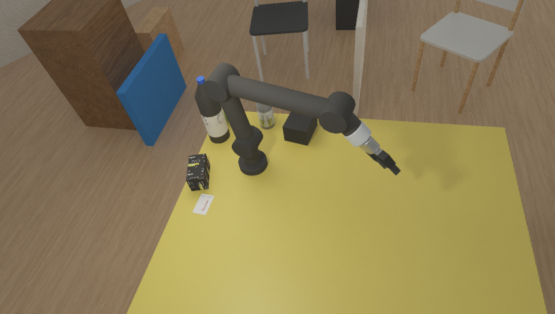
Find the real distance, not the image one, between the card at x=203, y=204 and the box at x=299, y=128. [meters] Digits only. 0.47
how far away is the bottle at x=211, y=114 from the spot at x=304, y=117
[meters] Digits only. 0.37
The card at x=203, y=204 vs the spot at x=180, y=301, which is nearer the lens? spot at x=180, y=301
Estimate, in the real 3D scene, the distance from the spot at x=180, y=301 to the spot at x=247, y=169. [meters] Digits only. 0.52
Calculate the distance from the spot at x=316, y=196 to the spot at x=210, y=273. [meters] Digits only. 0.45
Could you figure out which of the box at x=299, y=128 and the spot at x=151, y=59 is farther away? spot at x=151, y=59
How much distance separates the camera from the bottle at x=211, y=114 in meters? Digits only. 1.46
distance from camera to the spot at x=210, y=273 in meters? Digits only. 1.21
